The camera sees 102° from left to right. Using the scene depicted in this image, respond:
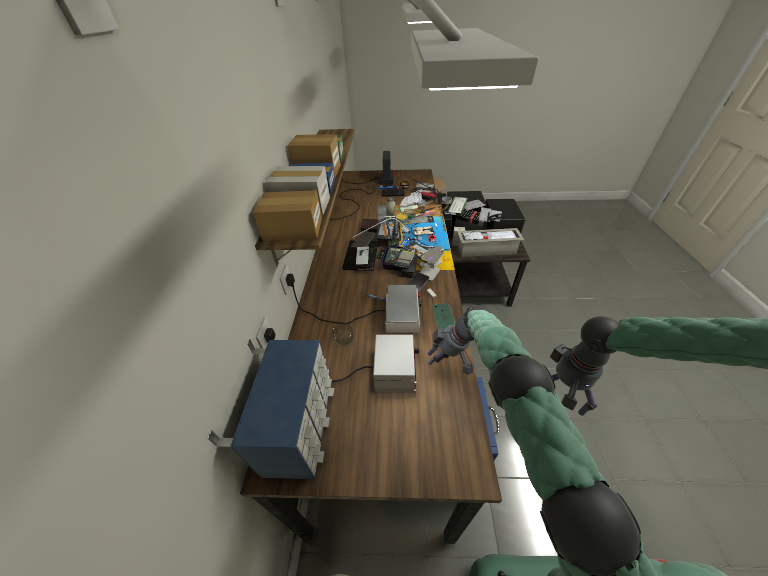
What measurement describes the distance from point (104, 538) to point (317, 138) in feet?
4.14

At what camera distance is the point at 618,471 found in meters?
1.52

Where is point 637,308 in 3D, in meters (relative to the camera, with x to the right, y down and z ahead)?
(1.832, 0.148, 2.272)

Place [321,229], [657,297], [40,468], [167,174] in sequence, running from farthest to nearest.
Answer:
1. [657,297]
2. [321,229]
3. [167,174]
4. [40,468]

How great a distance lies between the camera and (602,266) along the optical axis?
2619 millimetres

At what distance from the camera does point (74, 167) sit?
42.6 centimetres

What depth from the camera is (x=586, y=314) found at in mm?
2248

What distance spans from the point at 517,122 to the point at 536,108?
0.591 feet

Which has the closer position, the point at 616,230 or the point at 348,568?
the point at 348,568

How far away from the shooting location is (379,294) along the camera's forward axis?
1.40 metres

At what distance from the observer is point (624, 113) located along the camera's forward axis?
9.362 feet

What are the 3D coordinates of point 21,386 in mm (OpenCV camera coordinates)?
(-421, 114, 365)

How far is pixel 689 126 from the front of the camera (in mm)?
2679

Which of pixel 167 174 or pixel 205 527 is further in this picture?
pixel 205 527

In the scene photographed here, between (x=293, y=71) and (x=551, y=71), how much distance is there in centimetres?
241.1

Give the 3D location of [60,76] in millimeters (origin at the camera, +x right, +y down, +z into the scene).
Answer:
(-421, -275, 409)

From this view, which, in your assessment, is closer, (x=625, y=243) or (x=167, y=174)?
(x=167, y=174)

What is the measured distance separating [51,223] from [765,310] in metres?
3.46

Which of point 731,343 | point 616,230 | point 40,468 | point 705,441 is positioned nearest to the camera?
point 40,468

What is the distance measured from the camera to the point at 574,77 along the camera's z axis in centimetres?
267.8

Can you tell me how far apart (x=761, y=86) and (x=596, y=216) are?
1293mm

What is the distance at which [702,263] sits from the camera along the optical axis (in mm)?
2572

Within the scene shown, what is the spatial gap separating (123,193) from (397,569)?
1.60 meters
